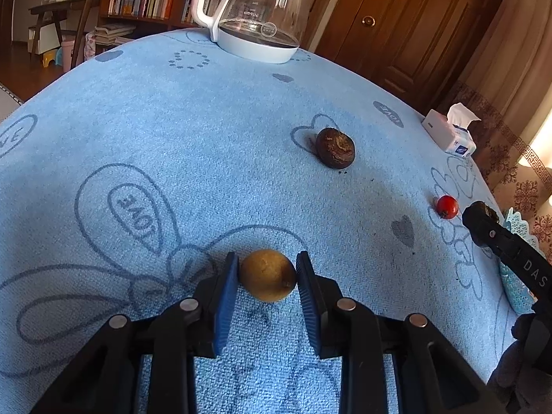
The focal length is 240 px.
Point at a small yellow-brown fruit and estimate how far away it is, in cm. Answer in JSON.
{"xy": [267, 275], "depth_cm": 10.5}
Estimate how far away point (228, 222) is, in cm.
14.2
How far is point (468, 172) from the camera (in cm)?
37.3
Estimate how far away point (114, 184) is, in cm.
12.7
